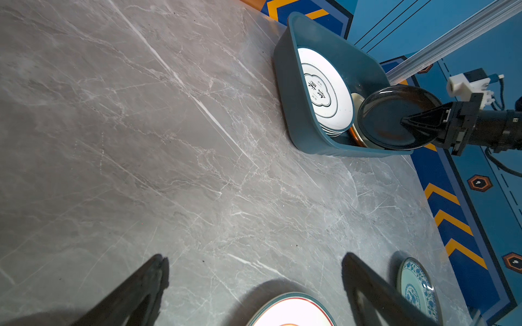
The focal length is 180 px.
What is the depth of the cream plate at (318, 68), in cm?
37.3
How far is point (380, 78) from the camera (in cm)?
48.5
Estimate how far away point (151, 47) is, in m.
0.241
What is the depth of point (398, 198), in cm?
46.9
